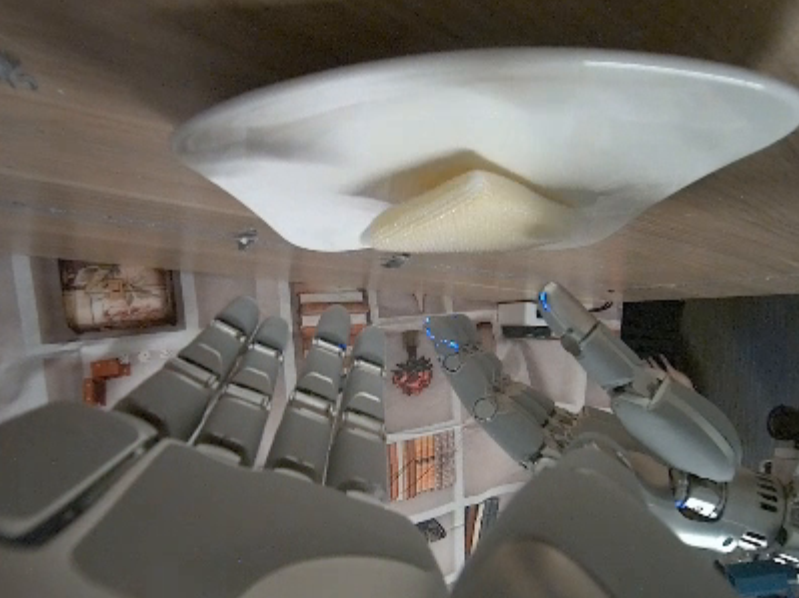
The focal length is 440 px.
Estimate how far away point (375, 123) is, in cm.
15.3
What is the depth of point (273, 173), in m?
0.197
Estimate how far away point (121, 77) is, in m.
0.154
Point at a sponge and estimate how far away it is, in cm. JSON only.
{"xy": [469, 209], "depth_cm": 20.8}
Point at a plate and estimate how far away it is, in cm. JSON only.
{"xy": [499, 101], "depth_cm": 13.7}
